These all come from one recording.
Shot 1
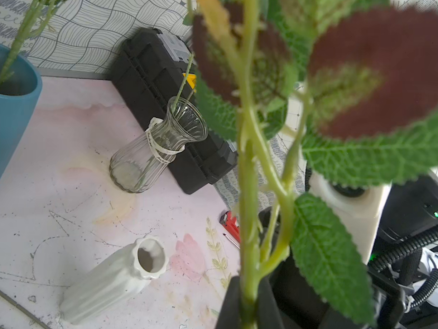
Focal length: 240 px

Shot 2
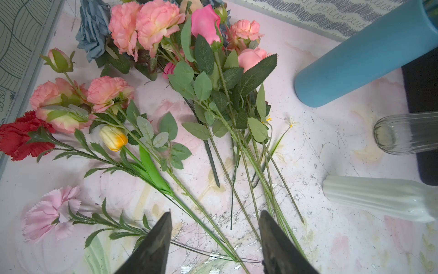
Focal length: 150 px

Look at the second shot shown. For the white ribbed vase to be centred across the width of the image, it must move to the left.
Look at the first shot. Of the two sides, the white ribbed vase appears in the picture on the left.
